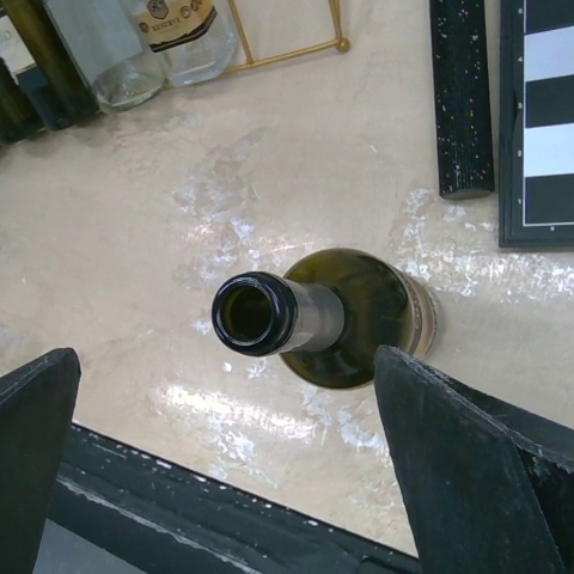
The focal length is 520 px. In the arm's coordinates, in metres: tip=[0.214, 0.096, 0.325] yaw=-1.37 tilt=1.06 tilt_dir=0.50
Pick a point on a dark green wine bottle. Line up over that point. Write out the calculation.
Dark green wine bottle: at (339, 329)
Where the gripper would land: (343, 385)
Gap right in the picture ≈ 0.012 m
Gap up in the picture ≈ 0.023 m
Picture right, in the arm's axes = (cos(yaw), sin(yaw)) = (cos(-1.37), sin(-1.37)) = (0.199, -0.980)
Picture up, in the arm's axes = (-sin(yaw), cos(yaw)) = (0.980, 0.199)
Move = gap right · picture right + gap up · picture up = 0.012 · (0.199, -0.980) + 0.023 · (0.980, 0.199) = (0.025, -0.007) m
Goal = tip + move = (0.214, 0.096) + (0.025, -0.007) = (0.239, 0.089) m
Length of the move = √(0.025² + (-0.007)²) = 0.026 m
Lined up to begin with (within 0.02 m)? 0.026 ≥ 0.02, so no
